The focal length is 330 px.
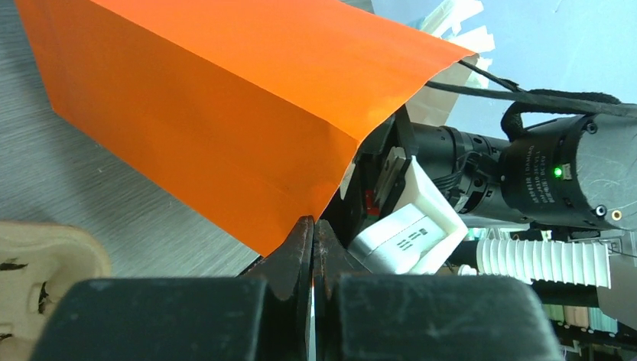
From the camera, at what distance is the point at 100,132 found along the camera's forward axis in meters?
0.231

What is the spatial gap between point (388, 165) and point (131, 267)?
10.42 inches

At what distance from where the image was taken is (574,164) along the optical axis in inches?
5.93

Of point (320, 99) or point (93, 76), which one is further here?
point (93, 76)

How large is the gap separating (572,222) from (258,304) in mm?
189

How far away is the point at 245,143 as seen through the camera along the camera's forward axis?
0.478ft

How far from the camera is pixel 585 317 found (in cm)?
303.0

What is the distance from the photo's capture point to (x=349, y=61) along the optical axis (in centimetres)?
15.5

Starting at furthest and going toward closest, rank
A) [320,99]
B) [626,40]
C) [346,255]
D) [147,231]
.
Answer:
[626,40], [147,231], [320,99], [346,255]

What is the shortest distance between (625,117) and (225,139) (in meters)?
0.183

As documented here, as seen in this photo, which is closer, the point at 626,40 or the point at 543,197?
the point at 543,197

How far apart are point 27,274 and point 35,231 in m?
0.051

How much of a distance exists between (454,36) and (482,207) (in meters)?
0.373

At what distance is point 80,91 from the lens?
21.8cm

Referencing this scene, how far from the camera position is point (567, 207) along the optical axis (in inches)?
6.31

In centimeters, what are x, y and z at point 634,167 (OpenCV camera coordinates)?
(14.2, -0.6, 14.8)

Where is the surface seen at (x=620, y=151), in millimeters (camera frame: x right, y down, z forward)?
(137, -13, 149)

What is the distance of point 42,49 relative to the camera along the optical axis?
0.222m

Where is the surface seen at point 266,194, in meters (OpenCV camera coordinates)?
(-0.024, 0.007, 0.155)

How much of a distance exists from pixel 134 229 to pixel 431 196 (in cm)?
28.2

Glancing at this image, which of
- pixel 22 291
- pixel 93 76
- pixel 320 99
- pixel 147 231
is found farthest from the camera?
pixel 147 231

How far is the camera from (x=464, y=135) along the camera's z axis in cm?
21.4

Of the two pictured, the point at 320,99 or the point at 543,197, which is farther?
the point at 543,197
